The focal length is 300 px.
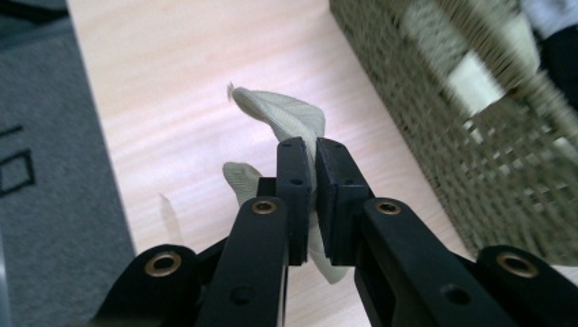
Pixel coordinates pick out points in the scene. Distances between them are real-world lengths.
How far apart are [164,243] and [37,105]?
107.2 centimetres

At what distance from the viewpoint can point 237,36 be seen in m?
0.274

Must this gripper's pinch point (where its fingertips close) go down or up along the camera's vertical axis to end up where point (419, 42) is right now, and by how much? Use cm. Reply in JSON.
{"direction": "up", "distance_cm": 7.8}

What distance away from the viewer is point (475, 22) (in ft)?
0.475

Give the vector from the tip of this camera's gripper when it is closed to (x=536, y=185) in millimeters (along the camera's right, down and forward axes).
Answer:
(114, 9, 35)

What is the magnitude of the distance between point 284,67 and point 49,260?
948mm

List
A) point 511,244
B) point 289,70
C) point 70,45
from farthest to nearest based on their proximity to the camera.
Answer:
point 70,45, point 289,70, point 511,244

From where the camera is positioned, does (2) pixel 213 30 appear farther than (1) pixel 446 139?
Yes

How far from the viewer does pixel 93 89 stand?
0.258 m

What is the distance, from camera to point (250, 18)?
280mm

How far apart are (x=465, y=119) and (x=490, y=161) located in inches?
1.10

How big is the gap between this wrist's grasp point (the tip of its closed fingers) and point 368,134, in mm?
150

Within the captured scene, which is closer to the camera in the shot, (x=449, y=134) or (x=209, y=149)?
(x=449, y=134)

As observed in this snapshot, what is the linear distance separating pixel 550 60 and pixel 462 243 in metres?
0.177

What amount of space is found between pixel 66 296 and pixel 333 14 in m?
0.977

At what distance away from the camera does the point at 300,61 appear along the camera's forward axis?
10.51 inches

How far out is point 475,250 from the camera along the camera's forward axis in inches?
8.32

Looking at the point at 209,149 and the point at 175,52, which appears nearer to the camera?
the point at 209,149

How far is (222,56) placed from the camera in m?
0.268

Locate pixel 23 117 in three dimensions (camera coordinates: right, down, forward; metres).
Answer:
(-0.859, -0.149, 0.951)

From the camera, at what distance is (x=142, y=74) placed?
0.262 m

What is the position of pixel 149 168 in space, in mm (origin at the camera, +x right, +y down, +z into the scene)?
(-113, 4, 238)

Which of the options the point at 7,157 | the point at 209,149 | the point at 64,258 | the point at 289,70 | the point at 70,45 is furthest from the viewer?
the point at 70,45

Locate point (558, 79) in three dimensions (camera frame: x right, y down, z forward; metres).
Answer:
(0.223, -0.070, 0.244)

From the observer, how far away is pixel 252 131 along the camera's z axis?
248 mm

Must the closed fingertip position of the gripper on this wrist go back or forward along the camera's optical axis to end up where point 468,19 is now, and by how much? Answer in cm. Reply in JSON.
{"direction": "forward", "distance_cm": 3.6}

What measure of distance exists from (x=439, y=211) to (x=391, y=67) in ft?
0.386
